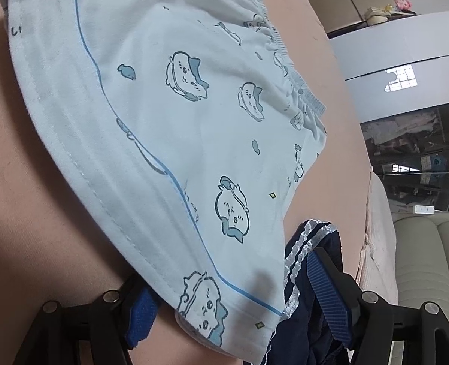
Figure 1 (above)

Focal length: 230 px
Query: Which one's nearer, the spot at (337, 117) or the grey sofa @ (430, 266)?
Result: the spot at (337, 117)
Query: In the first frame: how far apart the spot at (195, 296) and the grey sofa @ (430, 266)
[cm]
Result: 107.5 centimetres
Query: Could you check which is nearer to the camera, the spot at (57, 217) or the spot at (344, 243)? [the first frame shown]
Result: the spot at (57, 217)
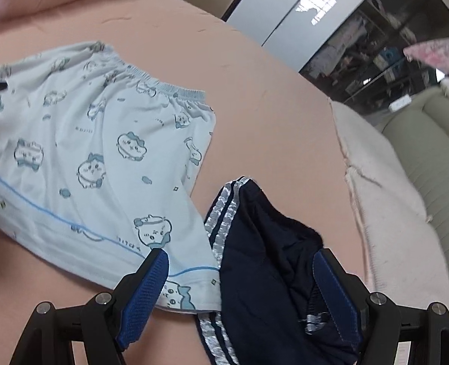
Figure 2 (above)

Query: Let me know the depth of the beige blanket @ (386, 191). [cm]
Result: 51.4 centimetres
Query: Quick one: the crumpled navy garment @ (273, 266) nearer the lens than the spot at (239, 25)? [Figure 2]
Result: yes
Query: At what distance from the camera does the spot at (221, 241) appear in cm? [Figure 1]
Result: 12.9 centimetres
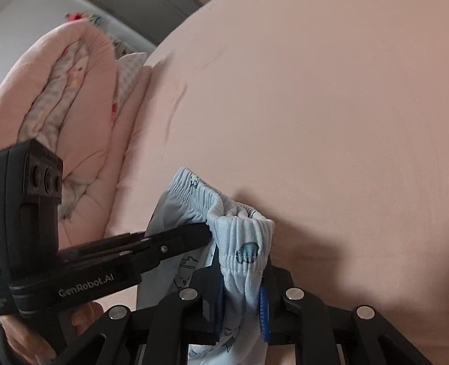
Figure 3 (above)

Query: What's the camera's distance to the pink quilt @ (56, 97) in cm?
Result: 43.4 centimetres
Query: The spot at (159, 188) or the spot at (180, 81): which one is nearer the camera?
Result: the spot at (159, 188)
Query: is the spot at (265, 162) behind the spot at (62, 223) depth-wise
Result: no
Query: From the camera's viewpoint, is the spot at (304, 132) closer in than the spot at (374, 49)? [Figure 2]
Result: yes
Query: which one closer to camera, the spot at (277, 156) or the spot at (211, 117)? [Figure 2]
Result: the spot at (211, 117)
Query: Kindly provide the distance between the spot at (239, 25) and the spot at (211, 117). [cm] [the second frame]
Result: 163.7 centimetres
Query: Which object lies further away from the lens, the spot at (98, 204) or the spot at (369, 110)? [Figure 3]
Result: the spot at (98, 204)
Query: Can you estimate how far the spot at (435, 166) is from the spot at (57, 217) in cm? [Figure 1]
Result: 201.4 centimetres
